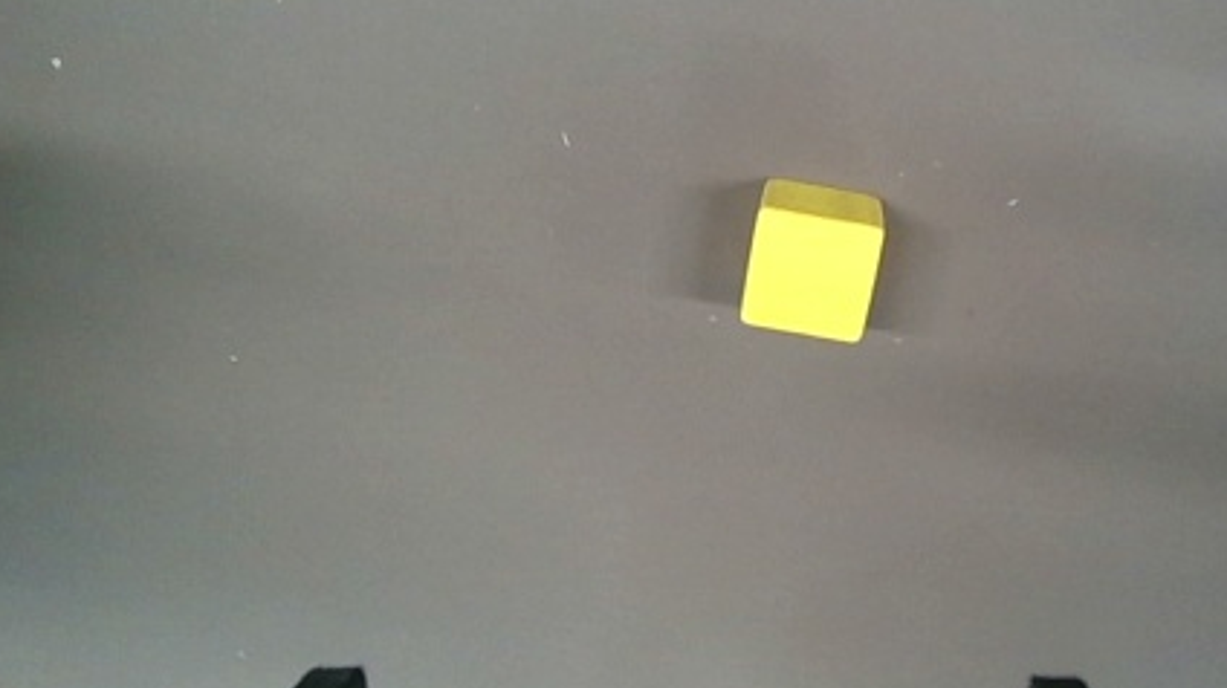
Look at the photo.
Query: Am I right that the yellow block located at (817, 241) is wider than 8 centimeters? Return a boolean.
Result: false
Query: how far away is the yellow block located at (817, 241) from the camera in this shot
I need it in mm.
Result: 437 millimeters
